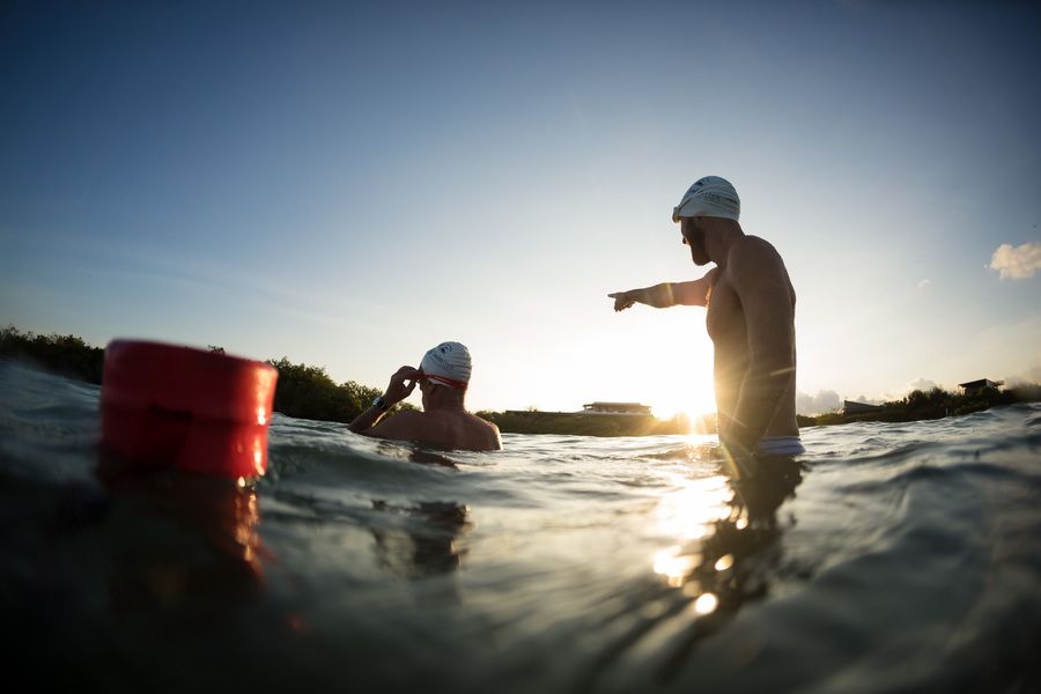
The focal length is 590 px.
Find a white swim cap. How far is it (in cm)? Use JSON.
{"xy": [709, 200], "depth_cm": 191.3}
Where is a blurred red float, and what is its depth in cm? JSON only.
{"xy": [186, 407], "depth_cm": 86.4}
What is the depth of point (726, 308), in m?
1.78
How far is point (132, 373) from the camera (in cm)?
85.3
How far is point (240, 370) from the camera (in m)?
0.90
